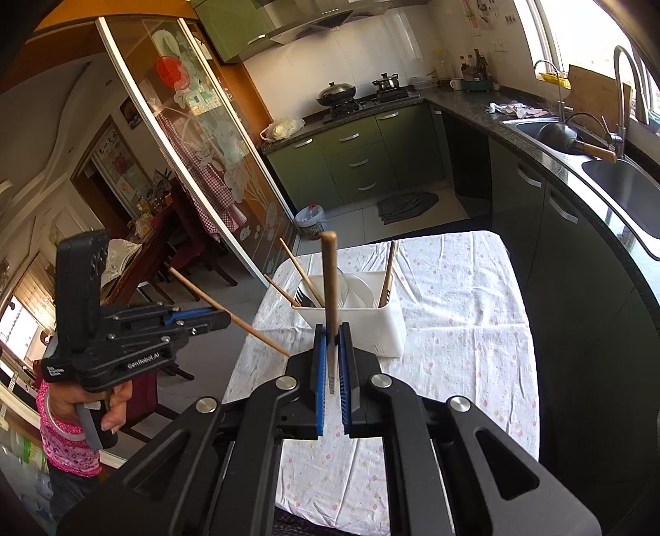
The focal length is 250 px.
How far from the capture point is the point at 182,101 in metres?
1.004

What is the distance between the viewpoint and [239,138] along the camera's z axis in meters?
1.541

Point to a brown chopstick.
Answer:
(330, 272)

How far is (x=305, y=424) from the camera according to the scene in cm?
6.4

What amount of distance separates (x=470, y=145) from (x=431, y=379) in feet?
3.818

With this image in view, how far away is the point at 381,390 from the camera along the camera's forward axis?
73 mm

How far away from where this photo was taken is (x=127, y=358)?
0.399ft

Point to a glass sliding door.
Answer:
(198, 157)

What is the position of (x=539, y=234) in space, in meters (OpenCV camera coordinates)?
(0.691, -0.124, 0.613)

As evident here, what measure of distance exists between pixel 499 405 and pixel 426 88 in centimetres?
226.5

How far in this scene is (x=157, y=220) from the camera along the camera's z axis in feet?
6.214

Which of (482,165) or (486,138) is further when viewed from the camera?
(482,165)

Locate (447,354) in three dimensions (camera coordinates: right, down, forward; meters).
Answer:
(0.199, 0.137, 0.375)

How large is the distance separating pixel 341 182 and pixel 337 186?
5.5cm

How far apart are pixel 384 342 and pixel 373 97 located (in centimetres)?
207.8

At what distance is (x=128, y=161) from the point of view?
2309 mm

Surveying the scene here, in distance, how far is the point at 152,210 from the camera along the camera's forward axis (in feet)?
6.535

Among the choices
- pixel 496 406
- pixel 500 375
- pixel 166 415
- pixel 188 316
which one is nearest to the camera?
pixel 188 316
